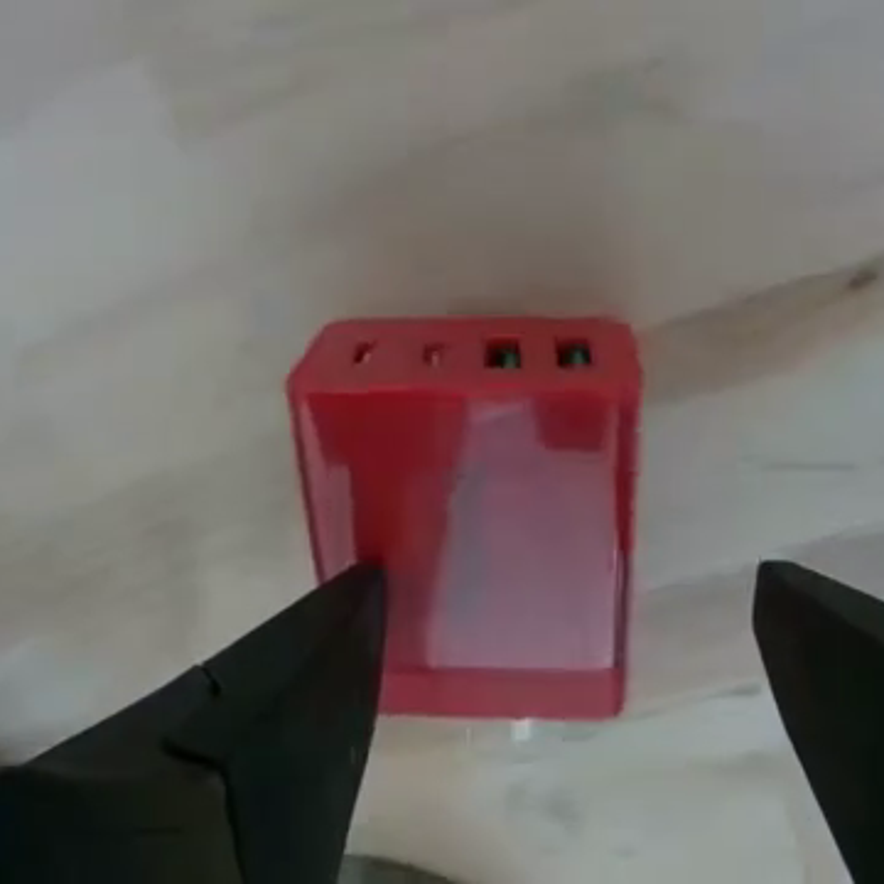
Prompt: Could you estimate how far the red block is from the camera?
Response: About 4.2 inches

Prompt: how wide would u say the red block is
Response: About 1.7 inches

